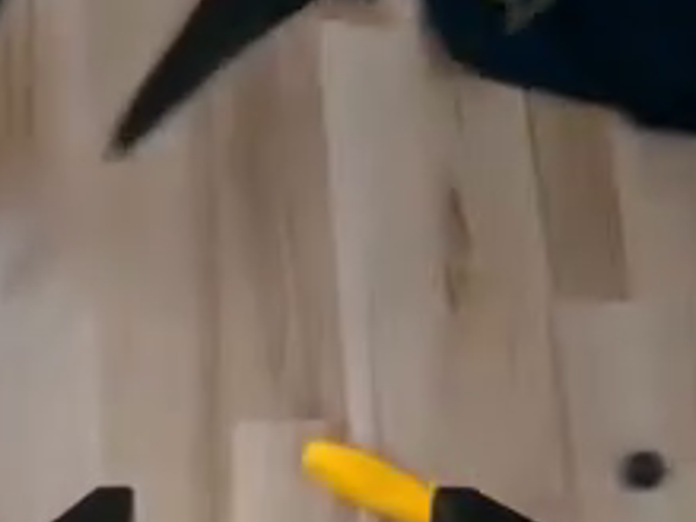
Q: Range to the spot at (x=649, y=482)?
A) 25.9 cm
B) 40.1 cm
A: B
